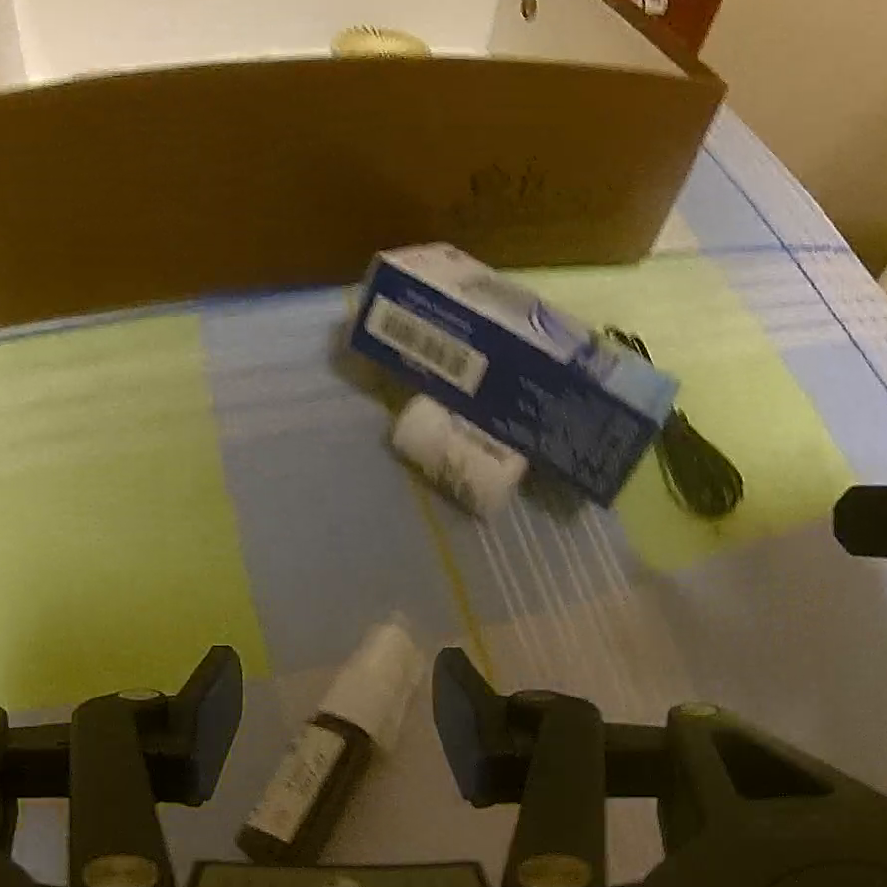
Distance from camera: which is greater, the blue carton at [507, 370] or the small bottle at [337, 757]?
The blue carton
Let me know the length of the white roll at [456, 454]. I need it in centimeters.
Roughly 5.2 centimeters
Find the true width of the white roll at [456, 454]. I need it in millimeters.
Roughly 28 millimeters
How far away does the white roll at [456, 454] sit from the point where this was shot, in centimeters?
Roughly 26.6 centimeters
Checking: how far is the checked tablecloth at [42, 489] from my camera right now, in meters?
Roughly 0.272 meters
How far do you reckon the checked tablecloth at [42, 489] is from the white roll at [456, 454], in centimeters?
Roughly 15.8 centimeters
